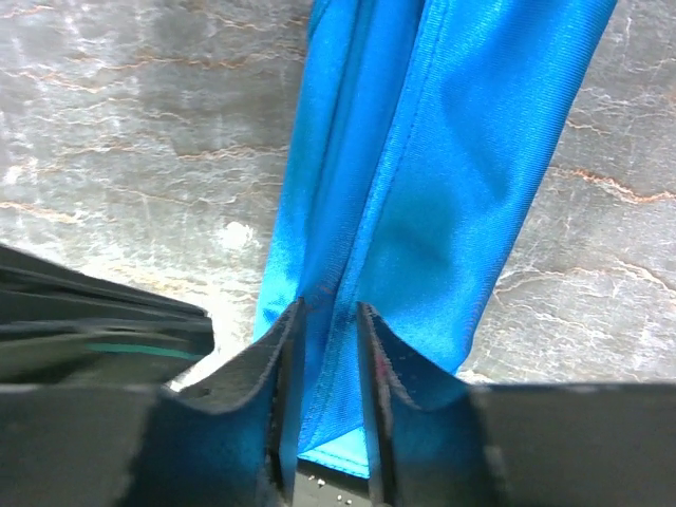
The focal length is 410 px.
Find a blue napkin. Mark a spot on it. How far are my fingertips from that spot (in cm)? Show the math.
Where the fingertips would meet: at (330, 312), depth ≈ 14.9 cm
Blue napkin: at (435, 102), depth ≈ 13.0 cm
Forward = object depth − fingertip depth = 13.0 − 14.9 = -1.9 cm
Right of the fingertips ≈ 3.3 cm
Down from the fingertips ≈ -6.9 cm
Distance = √(forward² + right² + down²) = √((-1.9)² + 3.3² + (-6.9)²) = 7.9 cm
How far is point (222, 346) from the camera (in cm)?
19.6
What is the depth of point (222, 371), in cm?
8.8
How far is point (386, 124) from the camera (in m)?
0.13
